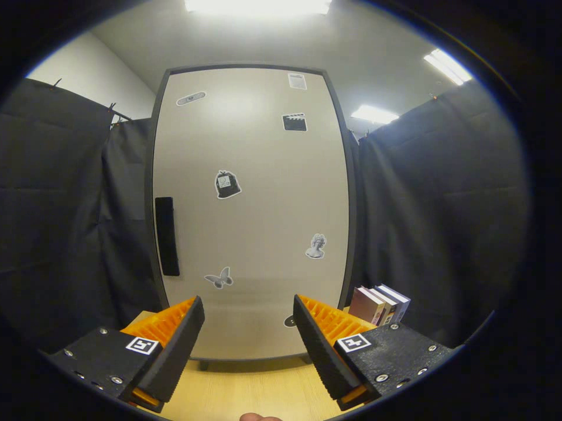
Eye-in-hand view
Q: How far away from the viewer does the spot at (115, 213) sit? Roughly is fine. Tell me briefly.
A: 0.79 metres from the camera.
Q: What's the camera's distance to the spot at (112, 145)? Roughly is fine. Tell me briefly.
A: About 0.84 metres from the camera.
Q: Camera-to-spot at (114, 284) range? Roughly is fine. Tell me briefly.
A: Around 0.72 metres.
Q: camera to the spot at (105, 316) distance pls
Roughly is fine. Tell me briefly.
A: Estimated at 0.56 metres.
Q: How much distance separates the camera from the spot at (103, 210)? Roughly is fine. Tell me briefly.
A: The depth is 0.75 metres.
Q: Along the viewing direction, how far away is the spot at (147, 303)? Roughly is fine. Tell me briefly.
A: About 0.80 metres.
